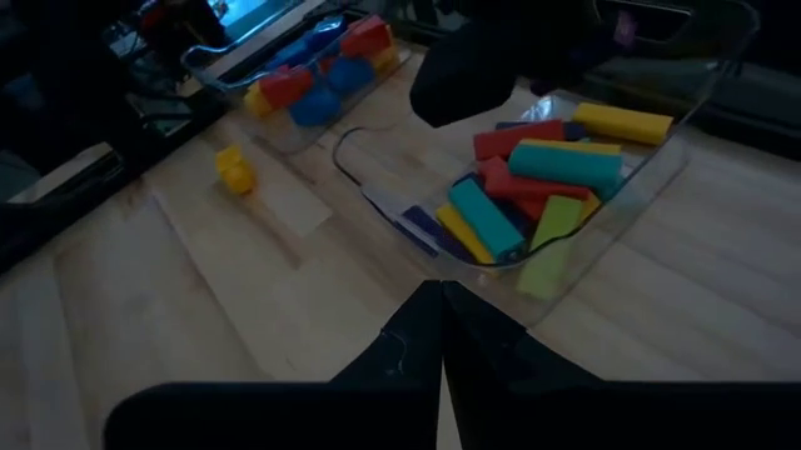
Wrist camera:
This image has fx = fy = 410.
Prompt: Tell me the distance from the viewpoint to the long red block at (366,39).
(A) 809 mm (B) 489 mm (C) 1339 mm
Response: (B) 489 mm

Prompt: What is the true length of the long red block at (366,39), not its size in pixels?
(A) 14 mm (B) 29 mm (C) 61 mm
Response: (C) 61 mm

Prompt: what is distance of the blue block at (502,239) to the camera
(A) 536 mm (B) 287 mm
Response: (B) 287 mm

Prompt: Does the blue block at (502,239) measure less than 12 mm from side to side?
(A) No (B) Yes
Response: (A) No

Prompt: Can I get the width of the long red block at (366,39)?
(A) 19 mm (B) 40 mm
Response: (B) 40 mm

